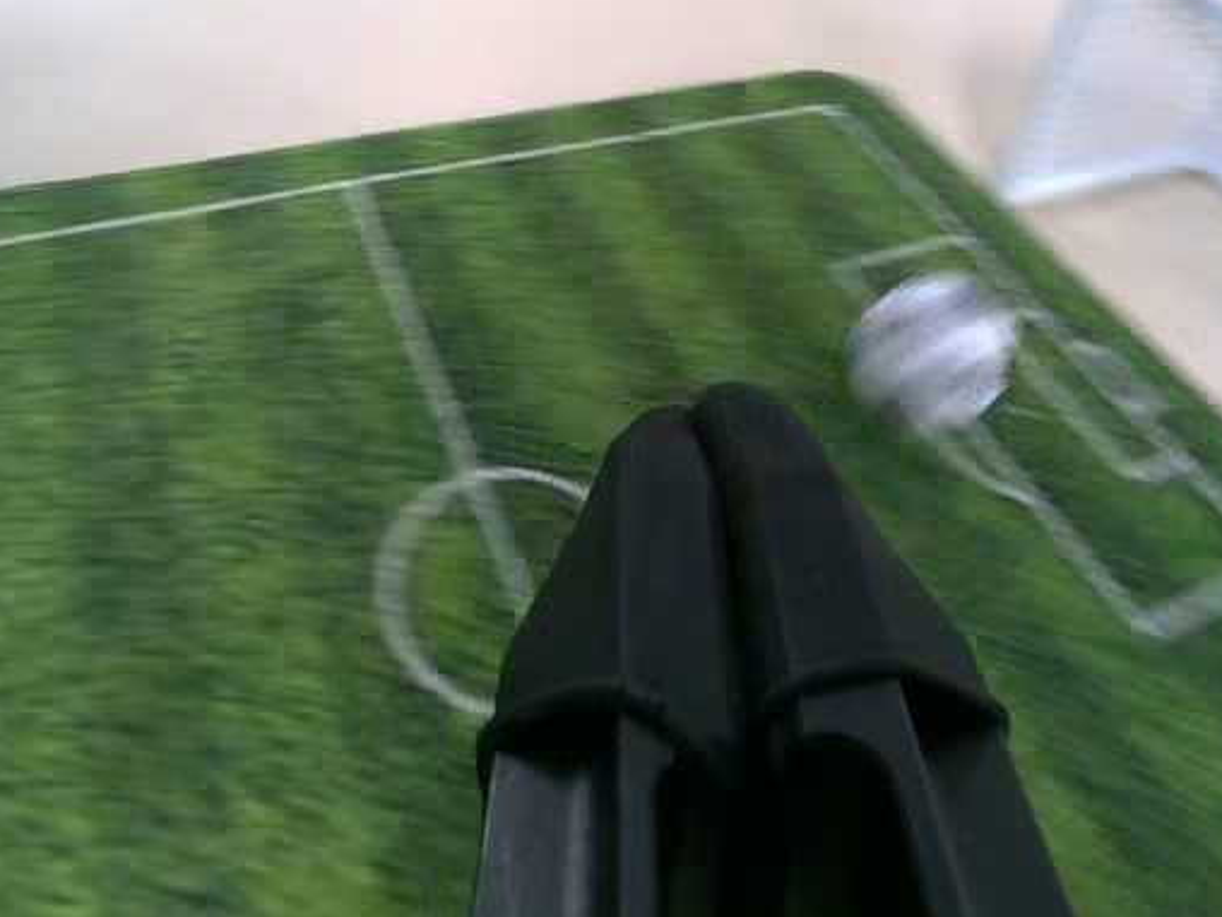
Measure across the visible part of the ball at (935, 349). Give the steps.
True size ≈ 2.5 cm
Endpoints: (882, 297), (993, 407)
Size in pixels = sqrt((993 - 882)^2 + (407 - 297)^2) = 156 px
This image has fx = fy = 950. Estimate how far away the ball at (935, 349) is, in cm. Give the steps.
Distance = focal length * true size / size in pixels = 950 * 2.5 / 156 = 15.2 cm
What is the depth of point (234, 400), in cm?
14.2
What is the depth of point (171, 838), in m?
0.101
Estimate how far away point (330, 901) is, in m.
0.098
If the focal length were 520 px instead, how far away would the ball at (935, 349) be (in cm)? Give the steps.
Distance = focal length * true size / size in pixels = 520 * 2.5 / 156 = 8.3 cm
